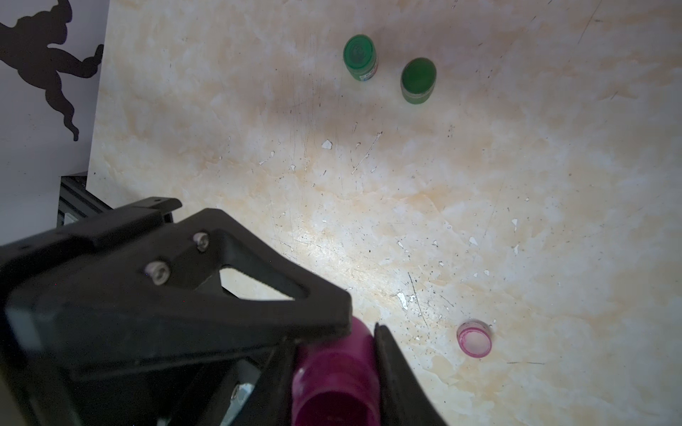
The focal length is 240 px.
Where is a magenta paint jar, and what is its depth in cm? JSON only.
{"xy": [337, 370], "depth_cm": 7.4}
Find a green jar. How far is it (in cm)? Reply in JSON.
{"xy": [361, 63], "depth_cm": 24.9}
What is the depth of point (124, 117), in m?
0.41
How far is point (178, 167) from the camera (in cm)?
38.8
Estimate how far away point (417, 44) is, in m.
0.26
